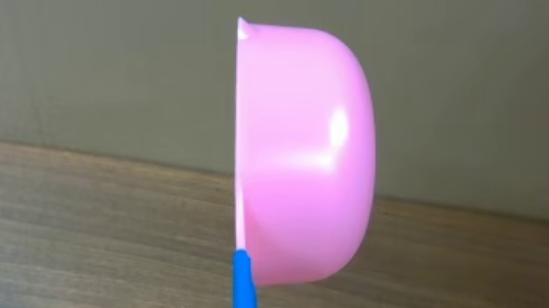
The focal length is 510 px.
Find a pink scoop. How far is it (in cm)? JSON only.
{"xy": [302, 96], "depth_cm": 11.2}
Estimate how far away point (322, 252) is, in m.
0.118
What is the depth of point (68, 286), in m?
0.420
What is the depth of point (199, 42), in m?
0.422
